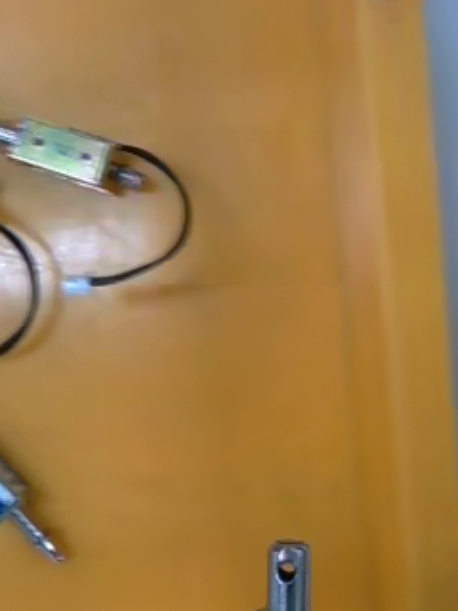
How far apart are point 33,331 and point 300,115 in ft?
0.366

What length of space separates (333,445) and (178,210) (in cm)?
9.2

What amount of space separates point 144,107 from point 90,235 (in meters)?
0.044

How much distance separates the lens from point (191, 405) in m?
0.250

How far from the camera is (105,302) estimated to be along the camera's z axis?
25.2 cm

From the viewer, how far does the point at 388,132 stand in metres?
0.178

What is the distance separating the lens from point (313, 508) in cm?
24.7

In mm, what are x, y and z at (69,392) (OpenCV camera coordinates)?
(-53, 29, 253)

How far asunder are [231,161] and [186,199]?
19 mm

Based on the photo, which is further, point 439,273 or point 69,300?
point 69,300

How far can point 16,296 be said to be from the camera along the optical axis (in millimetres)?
254

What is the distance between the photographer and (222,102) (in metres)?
0.248

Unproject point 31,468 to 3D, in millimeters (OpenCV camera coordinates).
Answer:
(-67, 55, 255)

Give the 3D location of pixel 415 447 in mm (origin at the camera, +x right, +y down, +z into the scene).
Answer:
(45, 35, 178)

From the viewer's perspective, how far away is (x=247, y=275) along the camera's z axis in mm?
248

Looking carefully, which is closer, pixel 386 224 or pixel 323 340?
pixel 386 224

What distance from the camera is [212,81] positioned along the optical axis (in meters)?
0.248

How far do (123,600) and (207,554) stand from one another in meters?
0.034

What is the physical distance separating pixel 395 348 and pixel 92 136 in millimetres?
127

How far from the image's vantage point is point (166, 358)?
0.821ft
